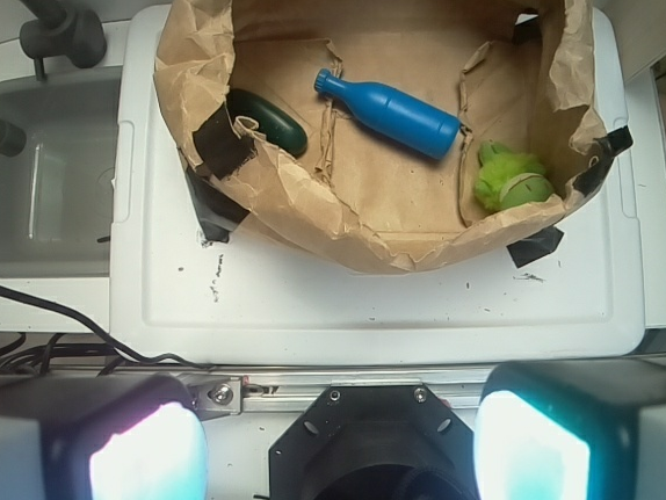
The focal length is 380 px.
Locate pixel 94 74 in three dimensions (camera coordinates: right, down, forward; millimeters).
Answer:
(-216, -160, 333)

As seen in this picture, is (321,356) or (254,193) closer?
(254,193)

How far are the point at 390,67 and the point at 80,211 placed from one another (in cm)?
33.7

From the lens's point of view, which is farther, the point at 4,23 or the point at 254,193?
the point at 4,23

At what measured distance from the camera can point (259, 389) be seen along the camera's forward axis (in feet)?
0.933

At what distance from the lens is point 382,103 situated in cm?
28.1

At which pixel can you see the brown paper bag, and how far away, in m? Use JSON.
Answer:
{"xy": [356, 230], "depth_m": 0.170}

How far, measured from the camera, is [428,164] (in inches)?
11.97

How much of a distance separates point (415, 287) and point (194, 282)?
17.1 centimetres

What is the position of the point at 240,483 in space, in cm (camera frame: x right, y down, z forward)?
(-7.1, 18.0, 28.2)

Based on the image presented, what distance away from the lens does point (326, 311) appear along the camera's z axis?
29.1cm

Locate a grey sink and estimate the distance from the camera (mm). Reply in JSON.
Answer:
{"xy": [44, 178], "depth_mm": 389}

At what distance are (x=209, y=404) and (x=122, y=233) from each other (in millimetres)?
150

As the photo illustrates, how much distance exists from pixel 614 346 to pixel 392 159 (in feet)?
0.755

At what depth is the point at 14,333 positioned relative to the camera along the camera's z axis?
0.313 meters

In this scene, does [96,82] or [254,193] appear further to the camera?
[96,82]

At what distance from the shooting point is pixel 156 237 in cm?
29.7

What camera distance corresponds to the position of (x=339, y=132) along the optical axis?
30.5 cm

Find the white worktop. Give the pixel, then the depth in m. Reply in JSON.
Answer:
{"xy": [356, 294], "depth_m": 0.292}

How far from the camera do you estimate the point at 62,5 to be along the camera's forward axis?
0.289 meters
